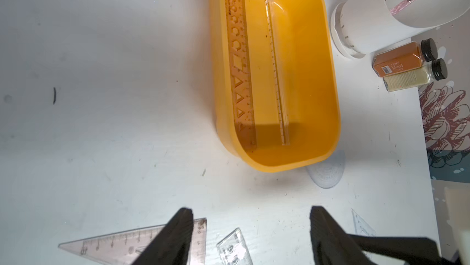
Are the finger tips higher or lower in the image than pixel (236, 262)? higher
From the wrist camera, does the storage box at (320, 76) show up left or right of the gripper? right
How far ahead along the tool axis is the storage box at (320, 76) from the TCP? around 20.3 cm
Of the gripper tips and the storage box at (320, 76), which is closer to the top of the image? the storage box at (320, 76)
